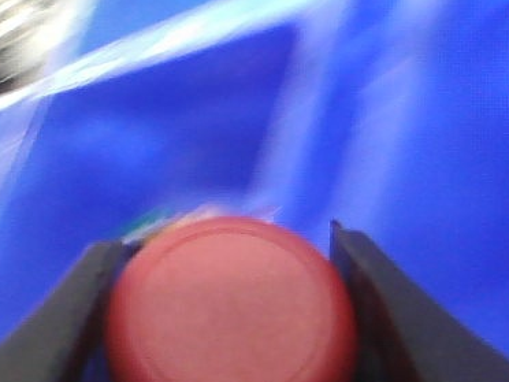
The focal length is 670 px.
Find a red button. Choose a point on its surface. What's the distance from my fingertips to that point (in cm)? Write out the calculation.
Where the fingertips would meet: at (232, 287), depth ≈ 11.7 cm
Red button: at (233, 333), depth ≈ 9.2 cm
Forward = object depth − fingertip depth = 9.2 − 11.7 = -2.5 cm
Right of the fingertips ≈ 0.0 cm
Down from the fingertips ≈ 0.0 cm
Distance = √(forward² + right² + down²) = √((-2.5)² + 0.0² + 0.0²) = 2.5 cm
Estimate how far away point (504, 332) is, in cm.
27.2
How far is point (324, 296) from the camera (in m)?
0.096
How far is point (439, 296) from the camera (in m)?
0.252
